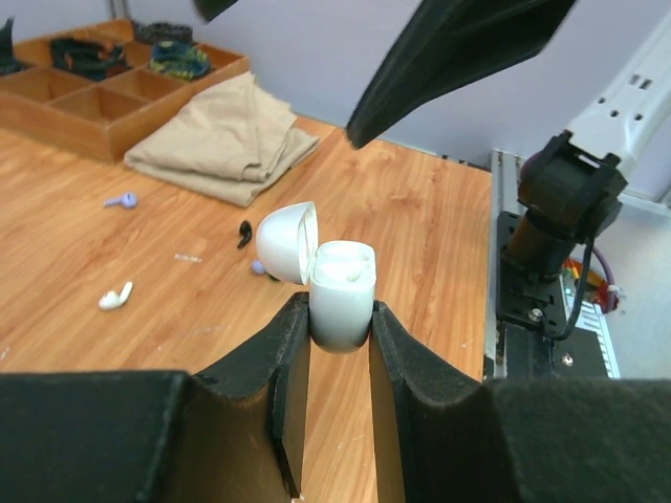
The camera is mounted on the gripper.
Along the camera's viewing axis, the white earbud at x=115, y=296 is 33.9 centimetres out.
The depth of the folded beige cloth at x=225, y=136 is 53.1 centimetres.
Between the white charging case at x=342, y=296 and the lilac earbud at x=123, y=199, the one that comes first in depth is the white charging case.
